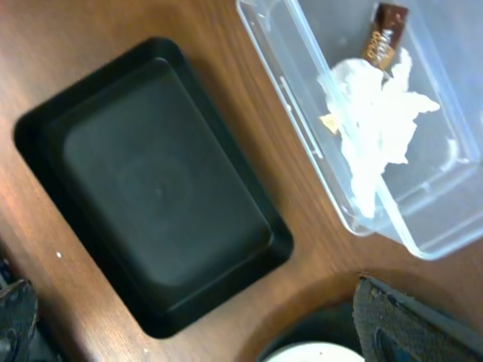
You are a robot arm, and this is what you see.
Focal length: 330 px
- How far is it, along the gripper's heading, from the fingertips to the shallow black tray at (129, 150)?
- 266 mm forward.
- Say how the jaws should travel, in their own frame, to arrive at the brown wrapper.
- That's 213 mm to the right, 79 mm up and 332 mm forward.
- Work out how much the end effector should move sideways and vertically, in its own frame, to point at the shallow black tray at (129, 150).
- To center the shallow black tray at (129, 150) on the tool axis, the gripper moves 75 mm to the left and 55 mm down.
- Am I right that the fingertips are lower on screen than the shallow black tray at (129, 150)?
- Yes.
